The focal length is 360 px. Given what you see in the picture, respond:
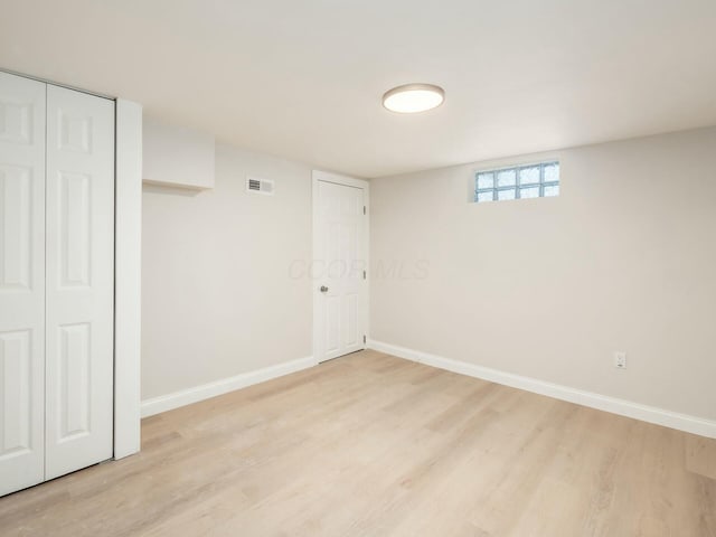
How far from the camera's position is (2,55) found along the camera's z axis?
69.5 inches

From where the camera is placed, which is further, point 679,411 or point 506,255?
point 506,255

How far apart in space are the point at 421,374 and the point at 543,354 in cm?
126

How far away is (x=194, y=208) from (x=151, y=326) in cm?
105

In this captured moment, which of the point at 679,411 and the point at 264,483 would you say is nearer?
the point at 264,483

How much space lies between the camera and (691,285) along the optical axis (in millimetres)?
2752

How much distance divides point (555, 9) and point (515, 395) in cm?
309

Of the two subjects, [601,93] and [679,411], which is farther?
[679,411]

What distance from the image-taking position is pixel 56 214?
2072mm

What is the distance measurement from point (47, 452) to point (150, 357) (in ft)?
3.05

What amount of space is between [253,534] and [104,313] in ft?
5.16

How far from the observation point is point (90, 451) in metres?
2.20

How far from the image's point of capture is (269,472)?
219cm

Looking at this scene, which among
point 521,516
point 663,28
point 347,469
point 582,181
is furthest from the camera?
point 582,181

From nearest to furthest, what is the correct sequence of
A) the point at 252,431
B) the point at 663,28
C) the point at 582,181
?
1. the point at 663,28
2. the point at 252,431
3. the point at 582,181

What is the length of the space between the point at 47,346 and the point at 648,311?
4280 mm

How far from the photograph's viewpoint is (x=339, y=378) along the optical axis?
3799 mm

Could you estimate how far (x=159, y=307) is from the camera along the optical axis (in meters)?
2.96

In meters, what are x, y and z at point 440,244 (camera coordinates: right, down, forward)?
(0.97, -0.28, 4.19)

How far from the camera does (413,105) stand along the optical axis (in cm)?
222

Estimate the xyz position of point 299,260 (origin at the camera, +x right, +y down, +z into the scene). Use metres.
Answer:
(-0.67, -0.10, 4.03)

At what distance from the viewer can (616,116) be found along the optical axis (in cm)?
249

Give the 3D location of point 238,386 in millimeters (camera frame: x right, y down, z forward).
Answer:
(-1167, 1156, 3480)
